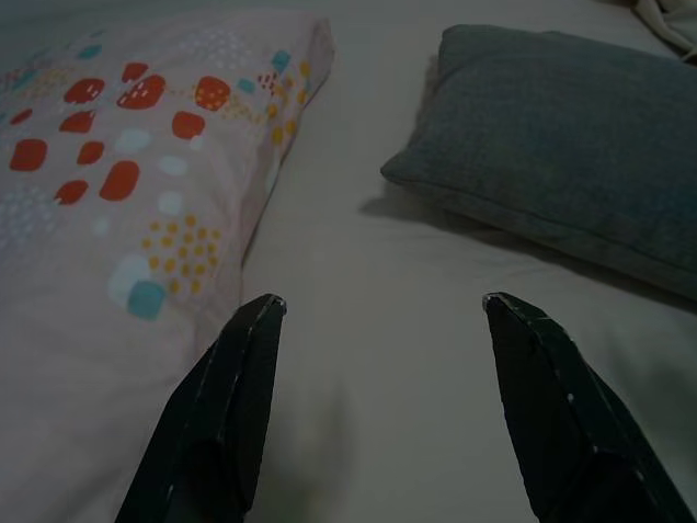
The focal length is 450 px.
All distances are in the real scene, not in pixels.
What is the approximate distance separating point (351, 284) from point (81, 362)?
0.214m

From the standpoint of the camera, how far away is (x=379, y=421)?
1.106 ft

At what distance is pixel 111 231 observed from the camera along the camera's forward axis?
305 mm

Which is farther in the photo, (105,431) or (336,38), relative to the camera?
(336,38)

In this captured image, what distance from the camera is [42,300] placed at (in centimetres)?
27.7

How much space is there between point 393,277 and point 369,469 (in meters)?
0.161

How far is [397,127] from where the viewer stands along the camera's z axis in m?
0.523

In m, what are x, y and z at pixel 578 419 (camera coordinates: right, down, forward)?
(0.036, 0.025, 0.070)

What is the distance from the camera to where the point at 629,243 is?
34.1 cm

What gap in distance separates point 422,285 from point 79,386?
0.876 feet

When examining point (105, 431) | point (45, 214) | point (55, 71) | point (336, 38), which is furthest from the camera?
point (336, 38)

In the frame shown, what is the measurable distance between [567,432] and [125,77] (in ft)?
1.423

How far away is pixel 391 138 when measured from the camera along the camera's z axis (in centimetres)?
51.0

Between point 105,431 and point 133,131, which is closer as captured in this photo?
point 105,431

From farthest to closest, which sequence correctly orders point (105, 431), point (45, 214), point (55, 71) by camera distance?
point (55, 71) > point (45, 214) > point (105, 431)

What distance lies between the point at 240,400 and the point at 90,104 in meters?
0.383

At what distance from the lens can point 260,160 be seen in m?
0.391

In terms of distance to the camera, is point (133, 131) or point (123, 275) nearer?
point (123, 275)

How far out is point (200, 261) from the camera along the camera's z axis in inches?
12.64

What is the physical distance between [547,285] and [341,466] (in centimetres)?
23.6

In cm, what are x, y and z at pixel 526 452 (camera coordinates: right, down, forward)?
(3.6, 3.8, 8.9)

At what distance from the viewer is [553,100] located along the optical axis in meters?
0.353

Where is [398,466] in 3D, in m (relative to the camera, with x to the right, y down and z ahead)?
(0.036, 0.147, 0.320)
